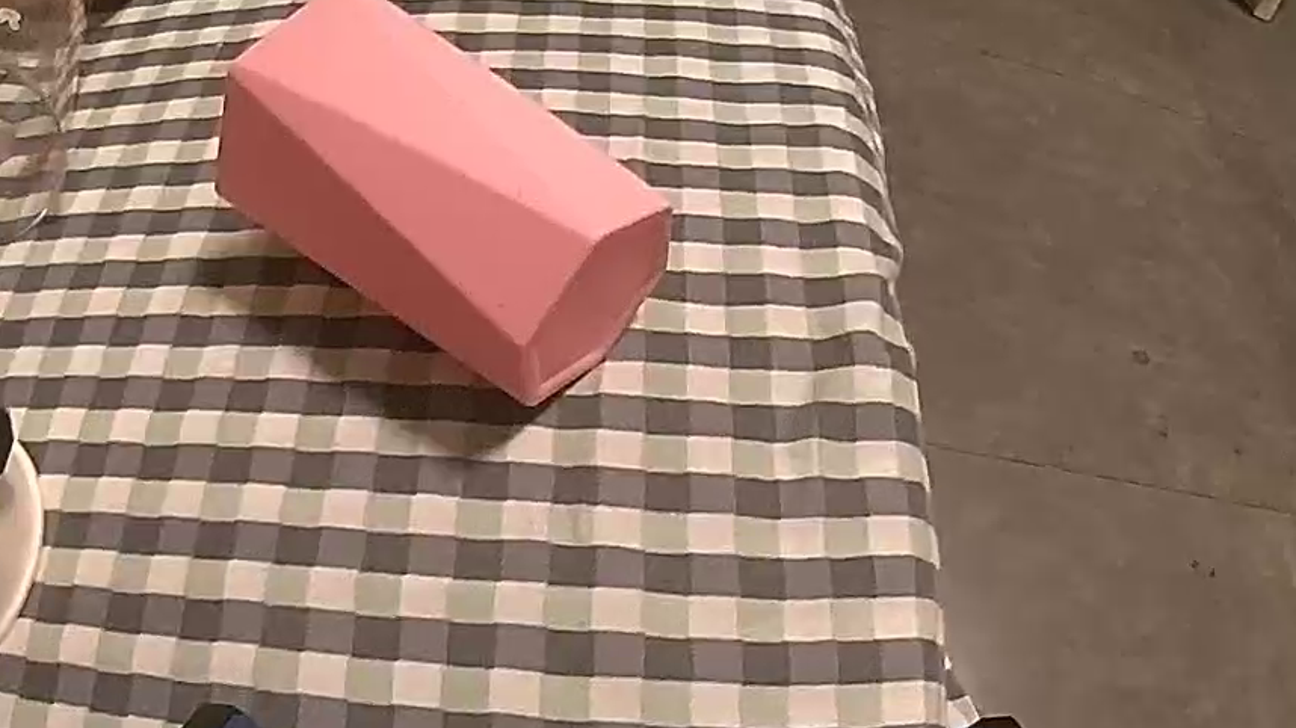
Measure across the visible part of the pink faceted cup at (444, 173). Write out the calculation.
Physical size ≈ 5.5 cm
Endpoints: (361, 293), (508, 84)
Size in the image = √((508 − 361)² + (293 − 84)²) = 256 px
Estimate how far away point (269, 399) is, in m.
0.213
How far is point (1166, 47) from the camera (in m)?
1.110
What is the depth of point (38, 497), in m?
0.195
